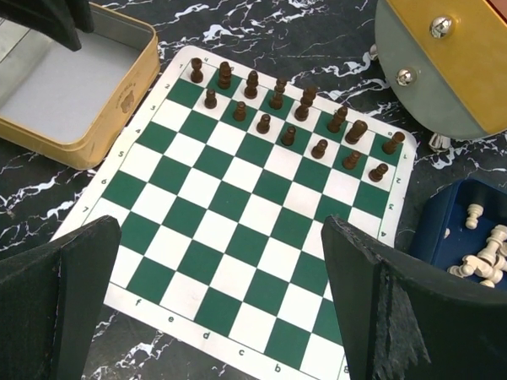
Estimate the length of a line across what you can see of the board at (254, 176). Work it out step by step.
Physical size ~ 33.3 cm
Endpoints: (186, 342), (293, 85)
Size in the image = sqrt((293 - 186)**2 + (342 - 85)**2) = 278 px
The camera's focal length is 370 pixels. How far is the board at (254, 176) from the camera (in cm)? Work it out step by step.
Depth = focal length * physical size / size in the image = 370 * 33.3 / 278 = 44.3 cm
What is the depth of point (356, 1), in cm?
56.7
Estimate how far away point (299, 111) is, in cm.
45.3
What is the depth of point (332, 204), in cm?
41.8
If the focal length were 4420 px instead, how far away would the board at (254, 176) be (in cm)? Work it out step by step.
Depth = focal length * physical size / size in the image = 4420 * 33.3 / 278 = 529.4 cm
